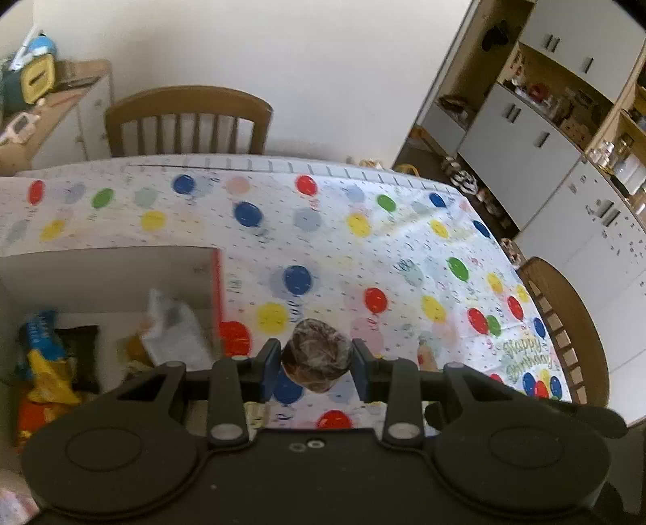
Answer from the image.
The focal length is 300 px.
Less than 64 cm between the lens and the tablecloth seen at x=363, y=250?
[A] Yes
[B] No

A

please estimate depth for the wooden chair seen at x=189, y=101
[A] 61.4 cm
[B] 90.2 cm

A

Is the white packet seen at x=173, y=326 less than 10 cm out from the lens?
[A] Yes
[B] No

B

Report the depth value at the open box seen at x=120, y=263.
[A] 36.2 cm
[B] 23.3 cm

B

distance from the wooden chair seen at x=189, y=101 to the white packet seen at x=173, y=326?
[A] 18.8 cm
[B] 34.4 cm
[C] 62.7 cm

C

